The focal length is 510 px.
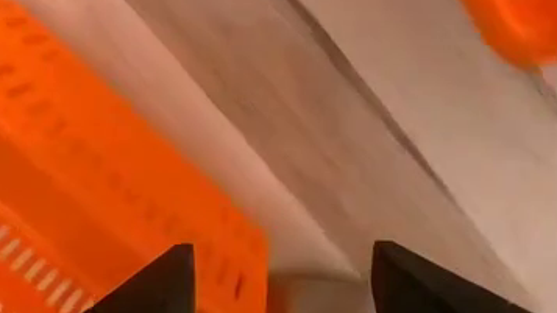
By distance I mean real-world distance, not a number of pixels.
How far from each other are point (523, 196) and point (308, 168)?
2.68 inches

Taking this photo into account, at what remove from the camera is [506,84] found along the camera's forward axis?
0.148 meters

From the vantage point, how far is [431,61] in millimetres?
150

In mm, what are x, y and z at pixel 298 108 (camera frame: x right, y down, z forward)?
(6, -16, 166)

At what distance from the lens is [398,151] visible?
0.165m

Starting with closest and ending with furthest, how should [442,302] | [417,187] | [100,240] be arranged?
1. [442,302]
2. [417,187]
3. [100,240]

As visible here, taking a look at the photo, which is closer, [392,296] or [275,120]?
[392,296]

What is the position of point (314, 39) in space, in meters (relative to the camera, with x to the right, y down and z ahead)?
(0.010, -0.035, 0.154)

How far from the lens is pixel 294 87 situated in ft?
0.536

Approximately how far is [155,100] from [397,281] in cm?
11.6

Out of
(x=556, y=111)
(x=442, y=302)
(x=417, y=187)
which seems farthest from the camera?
(x=417, y=187)

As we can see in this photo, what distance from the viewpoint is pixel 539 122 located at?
0.150 m

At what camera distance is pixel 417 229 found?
17.7cm

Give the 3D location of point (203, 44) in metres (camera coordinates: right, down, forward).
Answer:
(-0.025, -0.036, 0.163)

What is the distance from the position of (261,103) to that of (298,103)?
0.042ft

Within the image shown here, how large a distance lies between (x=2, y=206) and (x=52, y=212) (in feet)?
0.082

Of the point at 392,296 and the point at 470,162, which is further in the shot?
the point at 470,162

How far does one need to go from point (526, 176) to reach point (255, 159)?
0.087m

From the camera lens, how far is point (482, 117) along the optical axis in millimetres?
154

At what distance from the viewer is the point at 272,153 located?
0.581ft

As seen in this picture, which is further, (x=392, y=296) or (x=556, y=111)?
(x=556, y=111)

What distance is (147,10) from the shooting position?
16.3cm

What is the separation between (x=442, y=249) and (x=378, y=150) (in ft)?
0.145
